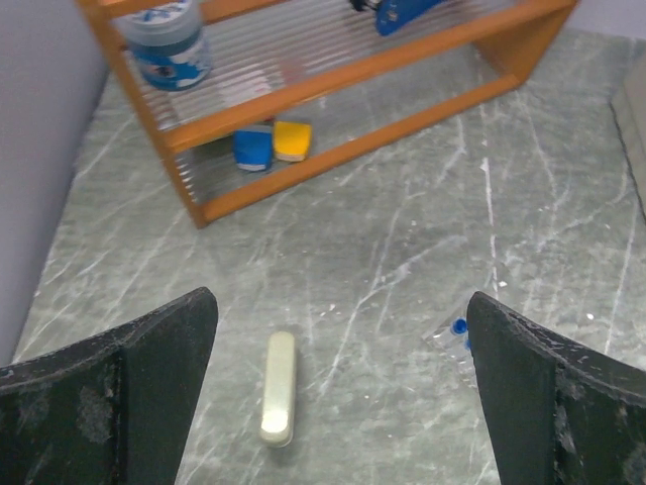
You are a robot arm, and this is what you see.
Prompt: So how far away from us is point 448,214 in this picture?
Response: Somewhere near 53.4 cm.

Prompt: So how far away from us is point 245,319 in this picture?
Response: Somewhere near 47.6 cm.

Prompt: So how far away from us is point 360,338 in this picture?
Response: Somewhere near 47.2 cm.

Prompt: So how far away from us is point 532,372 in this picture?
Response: Somewhere near 8.9 cm.

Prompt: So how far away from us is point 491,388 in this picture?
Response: Somewhere near 11.8 cm.

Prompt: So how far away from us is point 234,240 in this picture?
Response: Somewhere near 50.8 cm.

